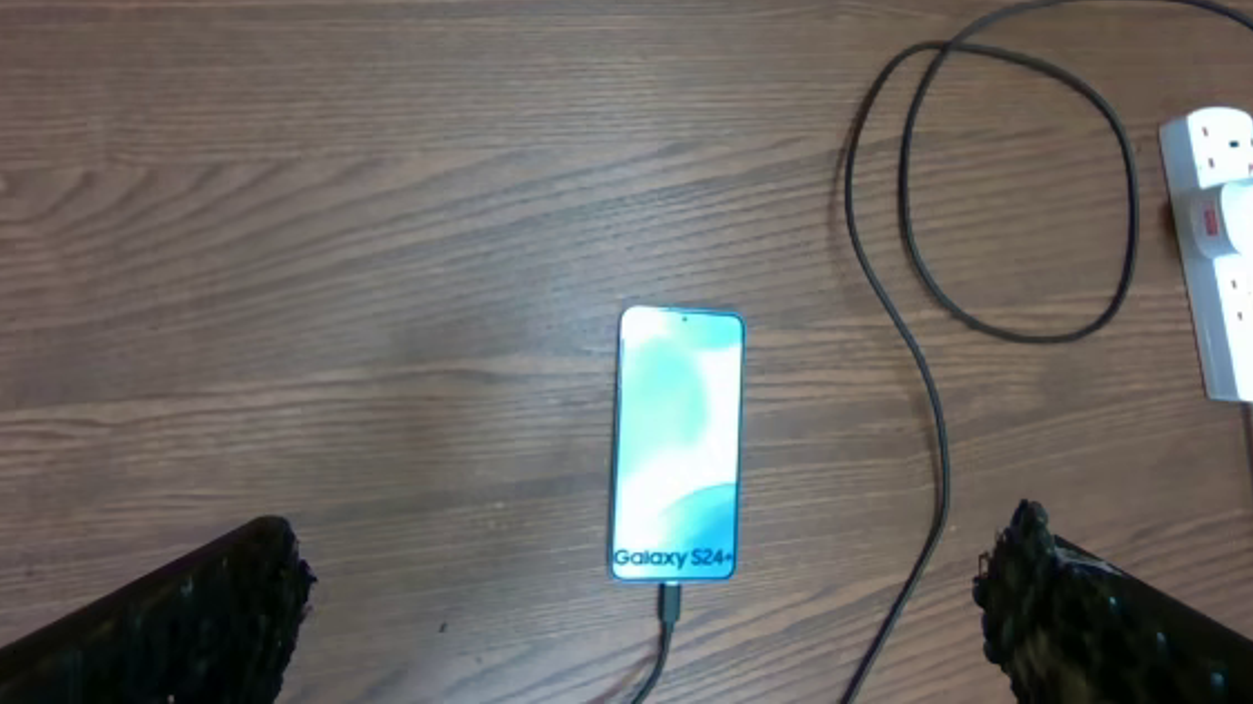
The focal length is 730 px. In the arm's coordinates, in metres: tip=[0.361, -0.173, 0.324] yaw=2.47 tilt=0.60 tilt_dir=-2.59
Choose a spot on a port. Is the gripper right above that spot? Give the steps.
Port: at (676, 580)
Where the gripper would land: (524, 420)
Gap right in the image ≈ 0.090 m
Gap up in the image ≈ -0.092 m
Image right, in the arm's axes = (cos(yaw), sin(yaw)) = (cos(2.47), sin(2.47)) = (-0.783, 0.622)
Image up, in the arm's axes = (-sin(yaw), cos(yaw)) = (-0.622, -0.783)
Move = gap right * image right + gap up * image up = 0.090 * (-0.783, 0.622) + (-0.092) * (-0.622, -0.783) = (-0.013, 0.128) m
Goal = tip + move = (0.361, -0.173) + (-0.013, 0.128) = (0.348, -0.045) m
Length of the move = sqrt((-0.013)^2 + 0.128^2) = 0.129 m
Lined up (within 0.02 m)? 0.129 >= 0.02, so no
